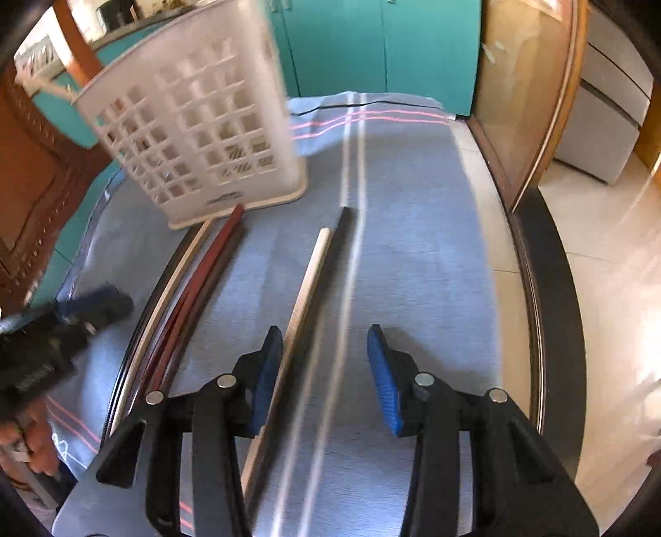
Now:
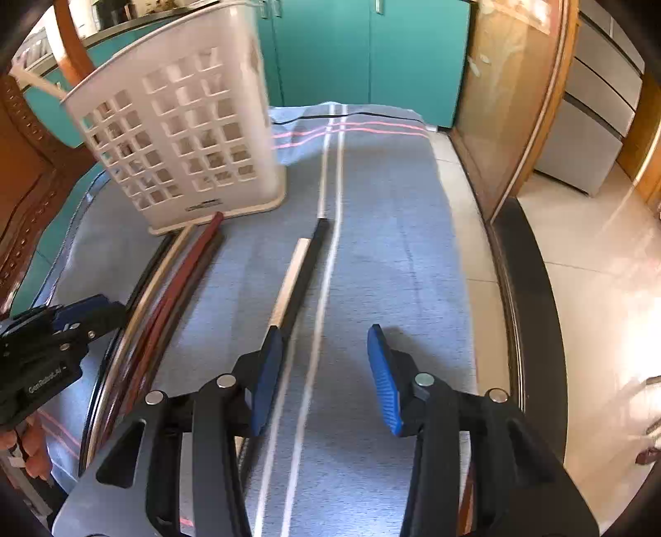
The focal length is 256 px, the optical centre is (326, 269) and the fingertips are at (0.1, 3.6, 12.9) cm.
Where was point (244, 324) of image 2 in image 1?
[268, 317]
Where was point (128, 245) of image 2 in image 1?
[148, 241]
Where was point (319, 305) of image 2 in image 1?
[344, 297]
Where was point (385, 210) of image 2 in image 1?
[409, 199]
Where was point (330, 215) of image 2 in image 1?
[354, 204]
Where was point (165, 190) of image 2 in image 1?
[184, 184]
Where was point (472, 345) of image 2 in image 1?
[498, 339]
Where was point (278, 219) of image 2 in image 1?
[301, 209]
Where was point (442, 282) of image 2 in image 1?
[468, 273]
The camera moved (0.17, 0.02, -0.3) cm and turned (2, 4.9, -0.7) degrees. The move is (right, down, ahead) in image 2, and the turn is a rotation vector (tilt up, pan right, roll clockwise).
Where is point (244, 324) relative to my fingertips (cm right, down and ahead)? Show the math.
Same point in image 1: (268, 317)
Lens distortion: small
Without the rotation = (268, 317) rotated by (-2, -4.9, 0.7) degrees = (243, 327)
Parallax in y = 327 - 324 = 3 px, too small to triangulate
Depth ~ 14.1 cm
Right of the camera ~ -4.8 cm
Down from the camera ~ 3.2 cm
From the fingertips = (right, down, depth) - fingertips = (-4.8, 3.2, 14.1) - (0.1, 3.6, 12.9) = (-4.9, -0.4, 1.2) cm
Between the fingers? maybe
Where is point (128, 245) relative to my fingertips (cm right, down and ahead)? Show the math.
Same point in image 1: (148, 241)
Lens distortion: too large to triangulate
Depth ~ 18.7 cm
Right of the camera ~ -18.7 cm
Down from the camera ~ -2.2 cm
From the fingertips = (right, down, depth) - fingertips = (-18.7, -2.2, 18.7) - (0.1, 3.6, 12.9) = (-18.8, -5.8, 5.8) cm
Between the fingers? no
